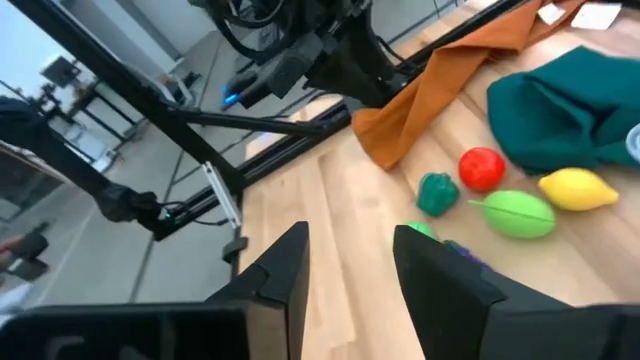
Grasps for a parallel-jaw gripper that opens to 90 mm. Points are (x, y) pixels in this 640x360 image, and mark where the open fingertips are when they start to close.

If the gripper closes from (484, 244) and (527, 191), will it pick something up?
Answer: Yes

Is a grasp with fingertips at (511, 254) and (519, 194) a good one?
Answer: Yes

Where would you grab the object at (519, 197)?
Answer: [[483, 233], [560, 212]]

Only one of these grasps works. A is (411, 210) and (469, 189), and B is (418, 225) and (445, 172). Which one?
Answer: B

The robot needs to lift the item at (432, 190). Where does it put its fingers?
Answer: [[415, 190], [466, 209]]

